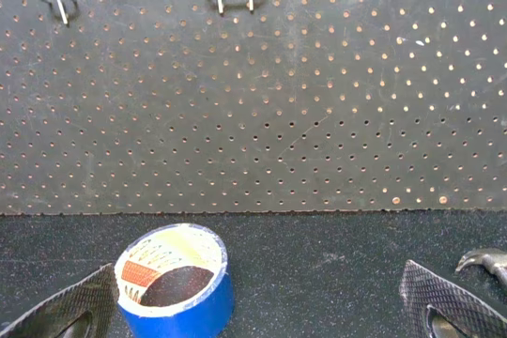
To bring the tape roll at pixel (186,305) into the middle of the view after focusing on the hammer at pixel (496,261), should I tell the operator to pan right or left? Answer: left
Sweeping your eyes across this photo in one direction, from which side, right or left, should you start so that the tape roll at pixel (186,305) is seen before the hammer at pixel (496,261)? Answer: left
